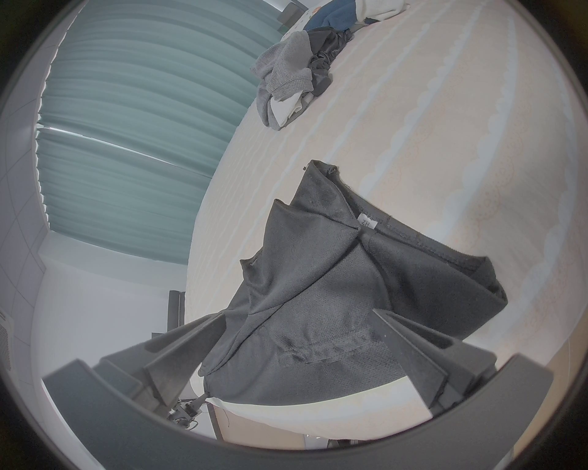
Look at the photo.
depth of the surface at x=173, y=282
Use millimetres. 1988
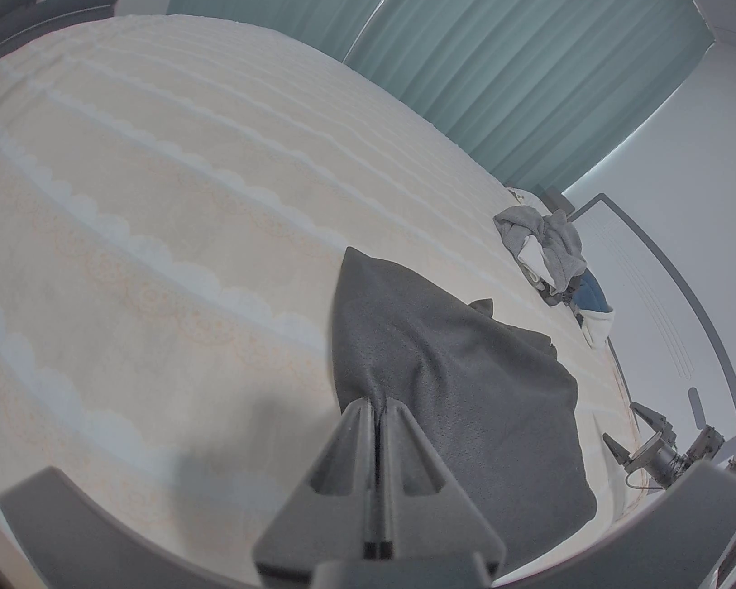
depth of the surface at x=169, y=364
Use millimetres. 77
